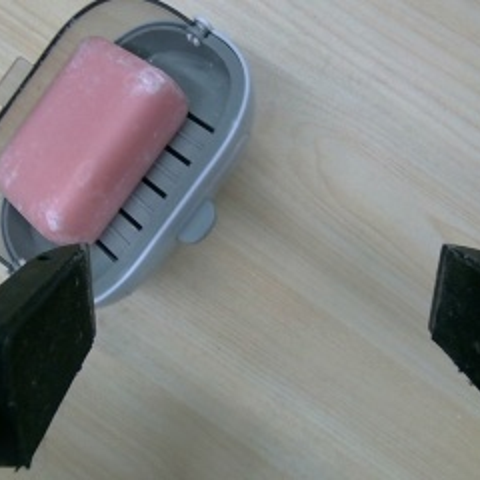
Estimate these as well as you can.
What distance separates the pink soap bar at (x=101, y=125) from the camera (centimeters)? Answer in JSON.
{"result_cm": 16.3}

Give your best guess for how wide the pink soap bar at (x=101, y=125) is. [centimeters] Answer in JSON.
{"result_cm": 4.8}

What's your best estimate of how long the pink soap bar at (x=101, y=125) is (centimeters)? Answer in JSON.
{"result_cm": 7.5}

